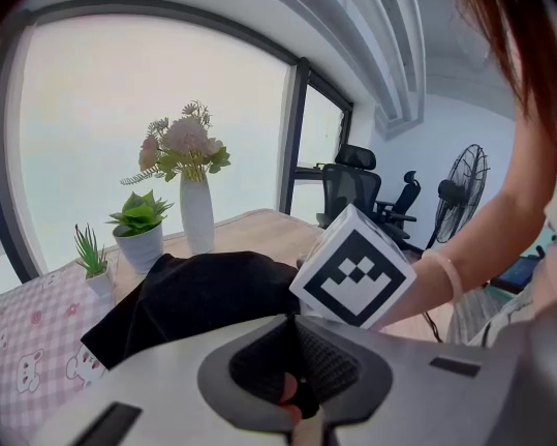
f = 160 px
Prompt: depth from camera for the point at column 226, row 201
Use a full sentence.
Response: The camera sees the point at column 226, row 201 at a depth of 102.8 cm.

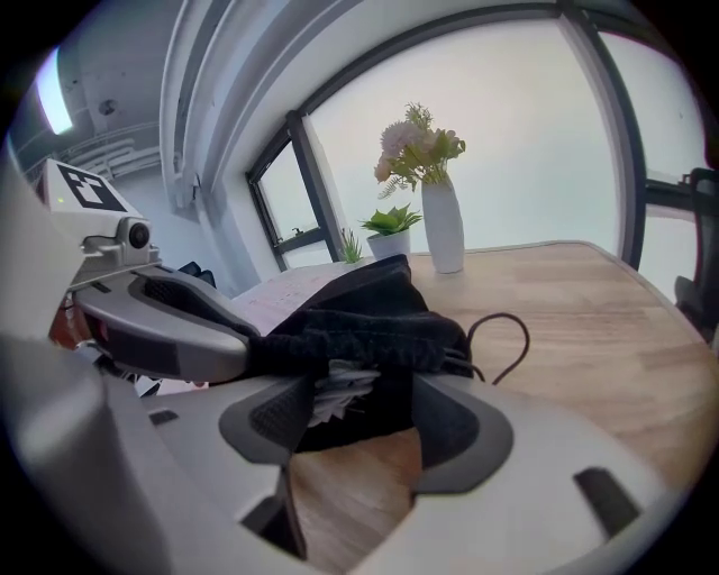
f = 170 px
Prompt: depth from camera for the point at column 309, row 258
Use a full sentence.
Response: The camera sees the point at column 309, row 258 at a depth of 153.2 cm.

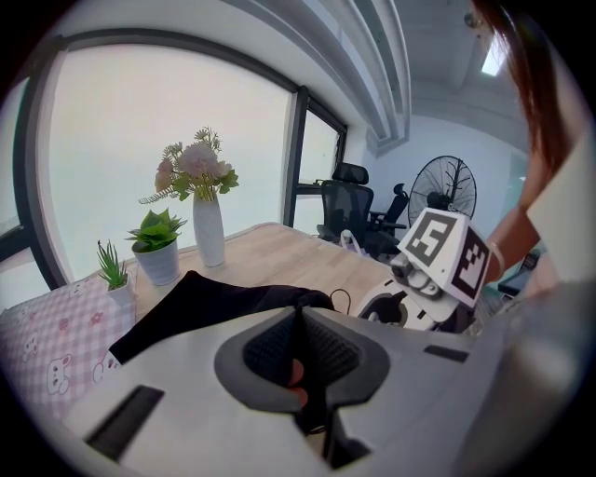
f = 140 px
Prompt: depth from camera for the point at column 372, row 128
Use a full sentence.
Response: The camera sees the point at column 372, row 128 at a depth of 177.5 cm.

